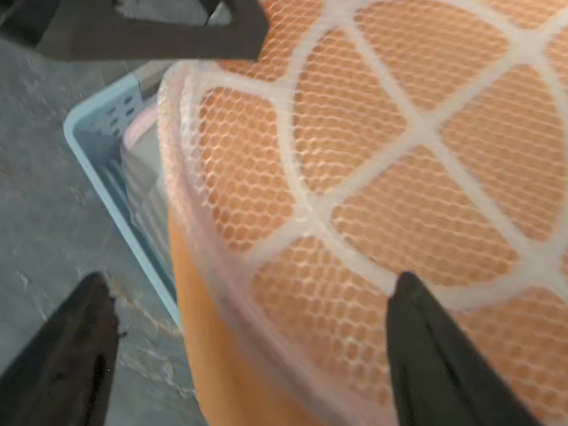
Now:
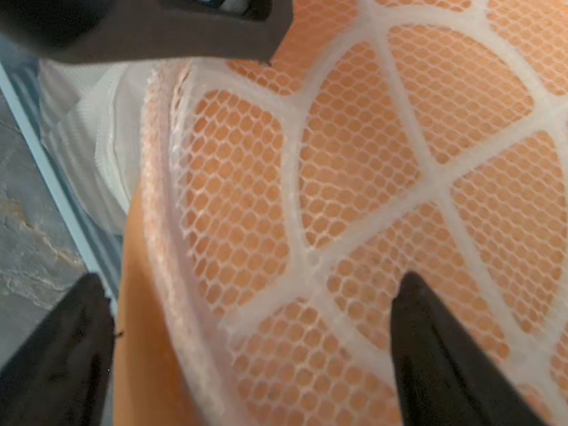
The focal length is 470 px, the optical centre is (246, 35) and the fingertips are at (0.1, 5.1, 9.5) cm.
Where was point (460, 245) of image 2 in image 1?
[455, 175]
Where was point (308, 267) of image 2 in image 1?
[311, 206]
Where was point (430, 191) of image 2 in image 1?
[420, 134]
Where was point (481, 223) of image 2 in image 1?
[474, 153]
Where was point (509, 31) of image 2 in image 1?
out of view
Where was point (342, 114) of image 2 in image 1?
[322, 86]
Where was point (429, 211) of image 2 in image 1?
[422, 151]
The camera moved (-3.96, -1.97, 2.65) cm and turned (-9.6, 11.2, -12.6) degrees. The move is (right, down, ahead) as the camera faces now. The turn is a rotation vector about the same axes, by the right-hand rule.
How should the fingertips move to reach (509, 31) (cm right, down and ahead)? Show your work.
Same point in image 1: out of view, so can't triangulate
Depth by eye ~ 14.1 cm
Right of the camera = (x - centre x) * depth / focal length = (509 - 246) * 14.1 / 470 = 7.9 cm
Down from the camera = (y - centre y) * depth / focal length = (31 - 35) * 14.1 / 470 = -0.1 cm
From the fingertips = (right, down, depth) - fingertips = (7.9, -0.1, 14.1) - (0.1, 5.1, 9.5) = (7.8, -5.2, 4.6) cm
Between the fingers? no
